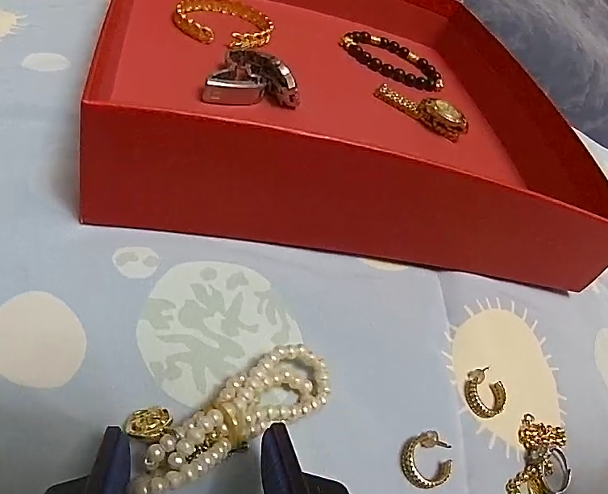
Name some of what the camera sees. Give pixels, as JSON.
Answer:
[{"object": "pearl bracelet", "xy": [244, 415]}]

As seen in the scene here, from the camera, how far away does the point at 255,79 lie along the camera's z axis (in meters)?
0.233

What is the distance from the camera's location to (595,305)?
246 mm

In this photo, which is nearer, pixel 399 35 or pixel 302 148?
pixel 302 148

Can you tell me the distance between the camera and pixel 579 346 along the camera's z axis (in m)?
0.218

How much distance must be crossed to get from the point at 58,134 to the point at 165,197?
2.55 inches

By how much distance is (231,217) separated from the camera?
0.162 meters

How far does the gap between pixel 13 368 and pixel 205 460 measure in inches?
2.26

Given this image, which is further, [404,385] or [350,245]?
[350,245]

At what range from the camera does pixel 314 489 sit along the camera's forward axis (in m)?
0.088

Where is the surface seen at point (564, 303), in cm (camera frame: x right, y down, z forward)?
(13.5, 2.3, 23.2)

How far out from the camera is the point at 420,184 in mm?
162

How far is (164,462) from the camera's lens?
4.42 inches

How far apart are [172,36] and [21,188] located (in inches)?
5.60

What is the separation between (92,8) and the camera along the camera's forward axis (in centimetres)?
25.4

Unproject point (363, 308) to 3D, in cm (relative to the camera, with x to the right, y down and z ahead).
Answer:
(2.1, 2.1, 17.5)

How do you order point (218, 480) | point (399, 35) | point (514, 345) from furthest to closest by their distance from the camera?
point (399, 35) > point (514, 345) > point (218, 480)

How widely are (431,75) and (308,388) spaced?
25.9 centimetres
